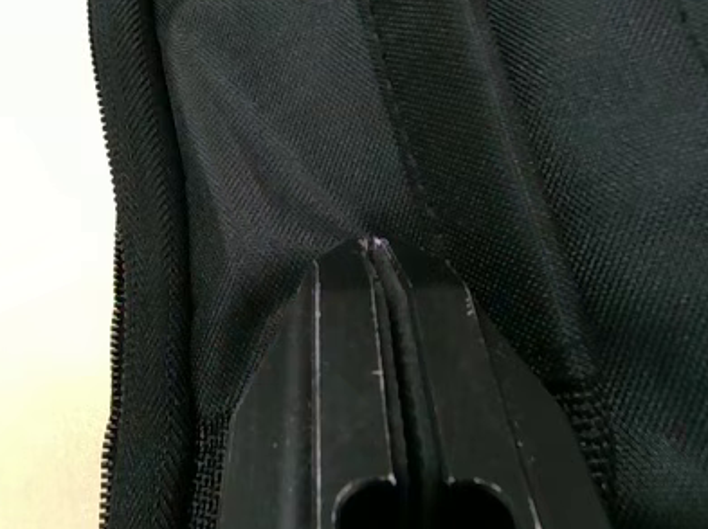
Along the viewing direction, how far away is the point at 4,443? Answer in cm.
That's 13.5 cm.
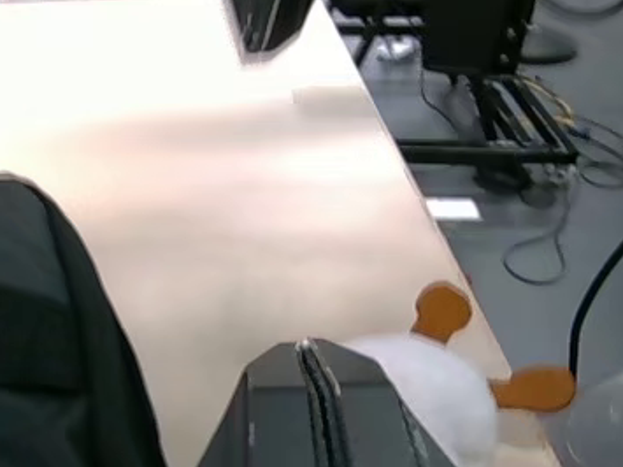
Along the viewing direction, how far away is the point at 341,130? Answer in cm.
That's 39.8 cm.
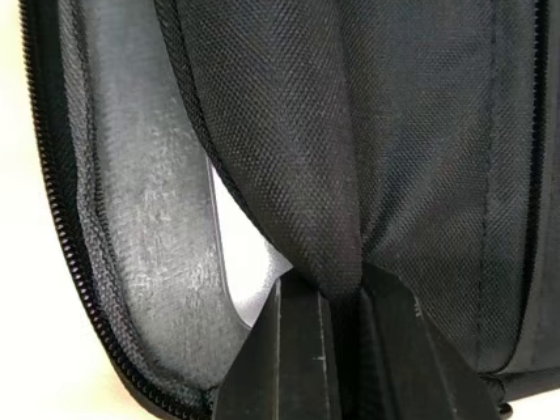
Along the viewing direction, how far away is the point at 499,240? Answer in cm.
That's 10.7 cm.
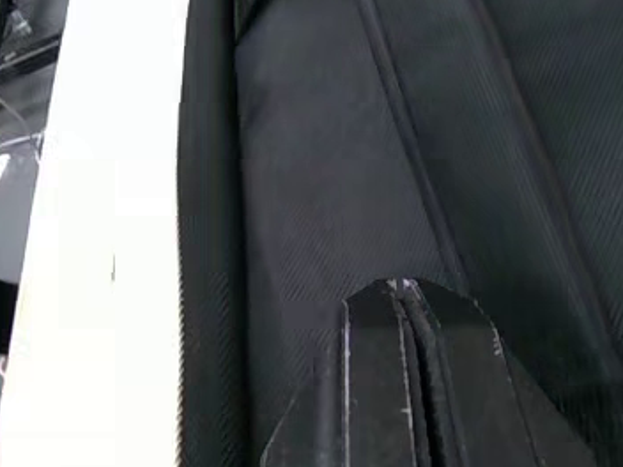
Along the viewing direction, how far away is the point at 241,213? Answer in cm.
That's 12.8 cm.
